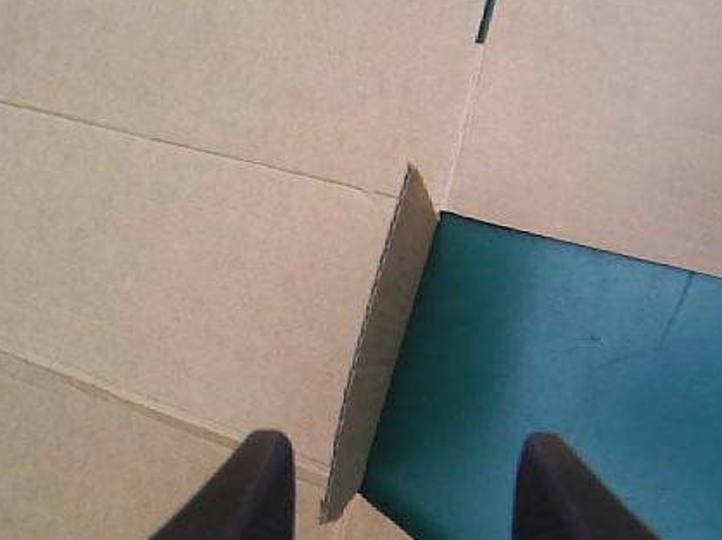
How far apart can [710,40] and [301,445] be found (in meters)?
0.20

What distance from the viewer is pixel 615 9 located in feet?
0.93

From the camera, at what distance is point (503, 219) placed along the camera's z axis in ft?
0.96

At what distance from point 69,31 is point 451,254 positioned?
19.9 centimetres

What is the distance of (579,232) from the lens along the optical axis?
0.922ft

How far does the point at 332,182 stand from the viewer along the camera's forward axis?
0.32m

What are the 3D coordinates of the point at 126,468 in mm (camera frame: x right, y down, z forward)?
(-93, 79, 346)

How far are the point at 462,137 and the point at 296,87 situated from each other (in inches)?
2.78

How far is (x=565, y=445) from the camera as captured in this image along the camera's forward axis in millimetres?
111

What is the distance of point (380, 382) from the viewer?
28.7cm

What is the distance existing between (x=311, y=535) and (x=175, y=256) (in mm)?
121

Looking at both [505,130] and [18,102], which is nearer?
[505,130]

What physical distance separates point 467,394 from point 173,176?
149 mm

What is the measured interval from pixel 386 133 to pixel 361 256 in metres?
0.05

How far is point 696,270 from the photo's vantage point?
10.45 inches

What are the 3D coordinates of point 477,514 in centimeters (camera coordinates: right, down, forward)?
(4.0, 8.3, 28.9)

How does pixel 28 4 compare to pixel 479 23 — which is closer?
pixel 479 23

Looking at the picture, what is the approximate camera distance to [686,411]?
0.867 feet

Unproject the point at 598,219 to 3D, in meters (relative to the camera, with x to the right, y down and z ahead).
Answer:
(0.078, -0.017, 0.279)

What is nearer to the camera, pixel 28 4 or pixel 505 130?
pixel 505 130

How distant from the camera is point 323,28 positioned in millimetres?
326
